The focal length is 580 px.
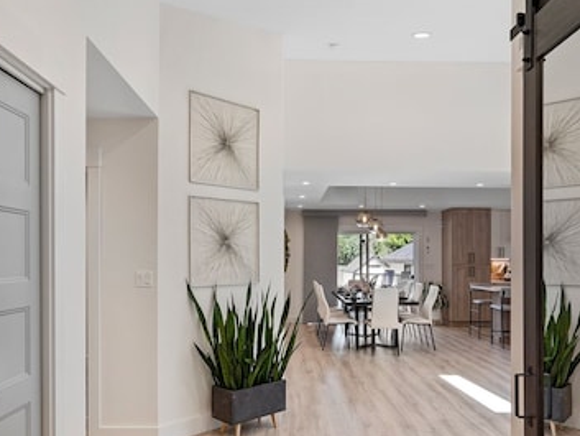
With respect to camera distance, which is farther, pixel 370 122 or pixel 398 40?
pixel 370 122

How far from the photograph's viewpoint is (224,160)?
445 centimetres

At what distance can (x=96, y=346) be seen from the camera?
3967 millimetres

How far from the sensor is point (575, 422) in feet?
5.00

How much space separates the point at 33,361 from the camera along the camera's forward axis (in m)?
2.15

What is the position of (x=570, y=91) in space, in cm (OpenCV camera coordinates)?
(75, -34, 158)

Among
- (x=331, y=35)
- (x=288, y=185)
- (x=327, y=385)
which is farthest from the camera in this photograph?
(x=288, y=185)

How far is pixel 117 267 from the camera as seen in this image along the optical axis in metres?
4.02

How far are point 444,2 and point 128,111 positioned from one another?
2.35 metres

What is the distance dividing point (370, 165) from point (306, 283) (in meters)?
6.30

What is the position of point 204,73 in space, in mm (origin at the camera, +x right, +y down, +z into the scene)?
(-627, -1057, 4367)

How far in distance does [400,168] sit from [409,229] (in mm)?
6688

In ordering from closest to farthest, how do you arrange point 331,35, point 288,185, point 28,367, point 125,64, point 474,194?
point 28,367
point 125,64
point 331,35
point 288,185
point 474,194

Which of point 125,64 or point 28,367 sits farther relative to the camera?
point 125,64

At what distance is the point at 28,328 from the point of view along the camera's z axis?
2119 millimetres

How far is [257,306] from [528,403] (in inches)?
119

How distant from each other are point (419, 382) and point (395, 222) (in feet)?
22.8

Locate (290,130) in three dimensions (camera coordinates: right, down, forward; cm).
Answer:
(0, -91, 623)

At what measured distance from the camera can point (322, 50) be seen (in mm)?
5475

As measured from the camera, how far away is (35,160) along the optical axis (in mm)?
2210

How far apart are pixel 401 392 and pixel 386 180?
9.83 feet

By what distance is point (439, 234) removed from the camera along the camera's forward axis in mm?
12847
